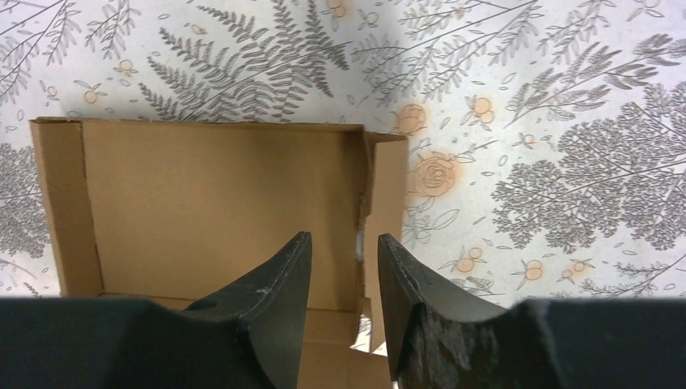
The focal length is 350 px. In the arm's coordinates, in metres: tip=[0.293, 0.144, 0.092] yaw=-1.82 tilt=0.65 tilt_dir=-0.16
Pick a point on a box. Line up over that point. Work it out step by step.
Box: pixel (179, 198)
Going straight down, the gripper lands at: (355, 195)
Offset right in the picture ≈ -0.123 m
Offset up in the picture ≈ -0.002 m
Picture right, in the arm's axes = (cos(yaw), sin(yaw)) = (cos(-1.82), sin(-1.82)) = (-0.247, -0.969)
Picture up, in the arm's axes = (-sin(yaw), cos(yaw)) = (0.969, -0.247)
Move = offset right × picture right + offset up × picture up = -0.123 × (-0.247, -0.969) + (-0.002) × (0.969, -0.247) = (0.028, 0.120) m
Target = tip + move = (0.293, 0.144) + (0.028, 0.120) = (0.321, 0.264) m
Distance to move = √(0.028² + 0.120²) = 0.123 m
Lined up to begin with (within 0.02 m)? 0.123 ≥ 0.02, so no
